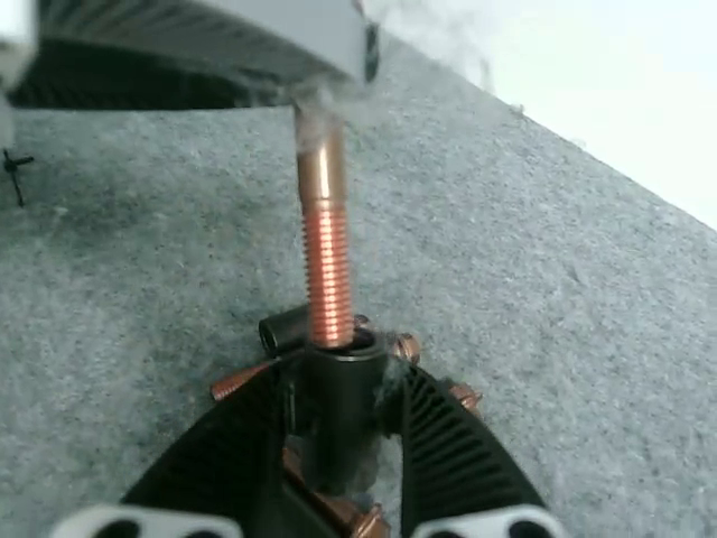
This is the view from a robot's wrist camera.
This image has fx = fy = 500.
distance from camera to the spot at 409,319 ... 0.25 metres
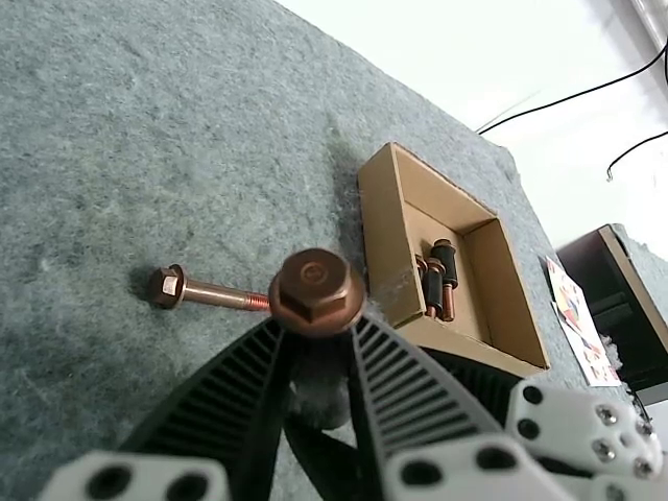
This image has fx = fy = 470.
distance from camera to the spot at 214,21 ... 0.34 metres
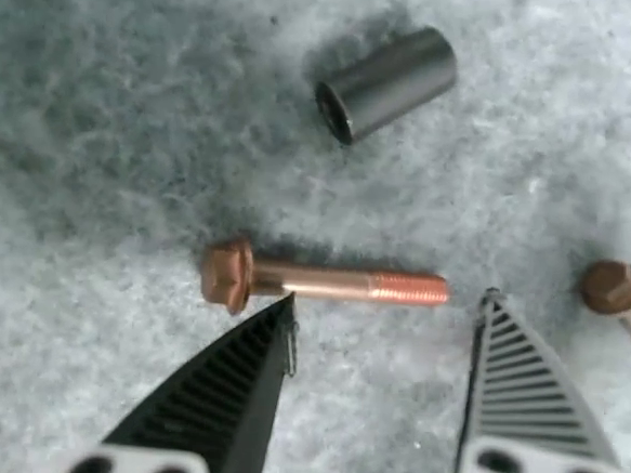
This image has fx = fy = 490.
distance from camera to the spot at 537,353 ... 0.10 metres
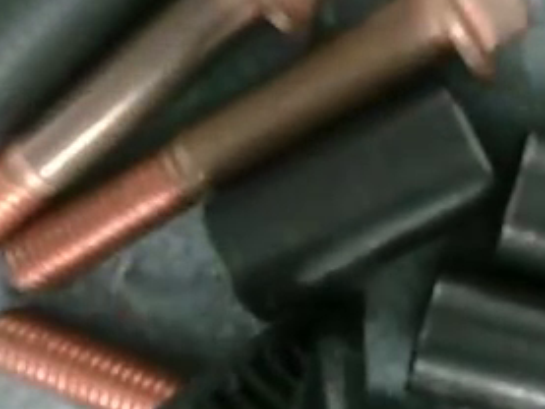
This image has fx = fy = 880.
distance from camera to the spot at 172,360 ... 0.12 metres
